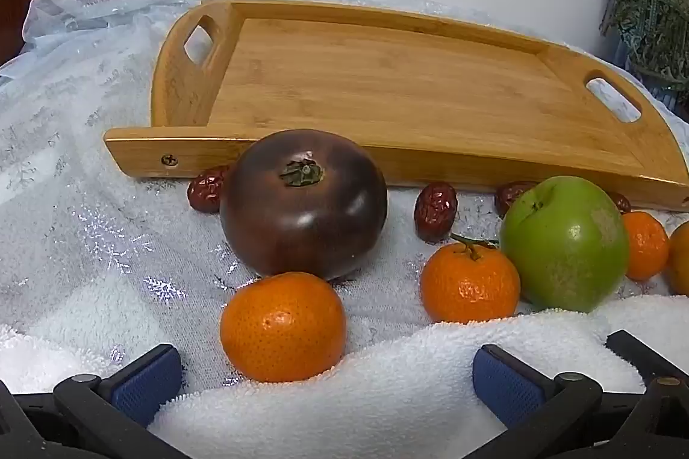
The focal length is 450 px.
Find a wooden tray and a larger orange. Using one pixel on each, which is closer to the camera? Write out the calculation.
Wooden tray: pixel (471, 105), depth ≈ 28.4 cm
Larger orange: pixel (283, 326), depth ≈ 13.0 cm
Compare the depths: 13.0 < 28.4
Closer to the camera: larger orange
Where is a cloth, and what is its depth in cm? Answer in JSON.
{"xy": [12, 203], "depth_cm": 19.2}
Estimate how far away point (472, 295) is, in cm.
15.7
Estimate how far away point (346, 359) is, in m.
0.141
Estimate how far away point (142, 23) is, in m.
0.379
